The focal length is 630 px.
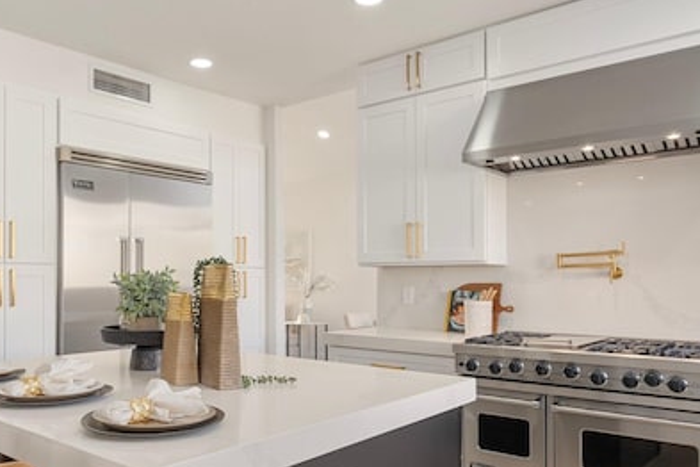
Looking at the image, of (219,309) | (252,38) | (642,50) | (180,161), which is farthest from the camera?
(180,161)

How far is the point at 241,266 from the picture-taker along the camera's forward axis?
5.08 meters

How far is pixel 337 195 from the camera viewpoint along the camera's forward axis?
8.81 m

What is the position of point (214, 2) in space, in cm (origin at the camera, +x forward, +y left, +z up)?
(342, 72, 121)

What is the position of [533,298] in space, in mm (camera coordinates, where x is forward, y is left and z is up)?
(3875, -1077, -396)

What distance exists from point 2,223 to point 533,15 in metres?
3.19

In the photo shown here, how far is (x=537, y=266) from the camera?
3.89 meters

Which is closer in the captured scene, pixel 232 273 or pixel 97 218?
pixel 232 273

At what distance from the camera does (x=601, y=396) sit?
2922mm

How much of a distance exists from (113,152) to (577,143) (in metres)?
2.84

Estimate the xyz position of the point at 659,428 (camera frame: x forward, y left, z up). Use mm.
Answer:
(2777, -1309, -837)

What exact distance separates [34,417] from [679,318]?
314cm

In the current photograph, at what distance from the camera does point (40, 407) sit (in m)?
1.51

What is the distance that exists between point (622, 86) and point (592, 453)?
1.74m

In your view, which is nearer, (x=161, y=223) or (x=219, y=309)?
(x=219, y=309)

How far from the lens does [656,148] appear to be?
3.38 metres

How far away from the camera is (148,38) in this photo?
12.7 feet

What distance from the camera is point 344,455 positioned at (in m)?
1.51

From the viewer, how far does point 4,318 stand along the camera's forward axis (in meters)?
3.47

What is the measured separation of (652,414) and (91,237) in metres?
3.27

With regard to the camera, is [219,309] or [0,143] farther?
[0,143]

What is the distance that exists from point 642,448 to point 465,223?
5.01ft

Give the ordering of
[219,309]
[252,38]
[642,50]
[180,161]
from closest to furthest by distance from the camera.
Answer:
[219,309]
[642,50]
[252,38]
[180,161]
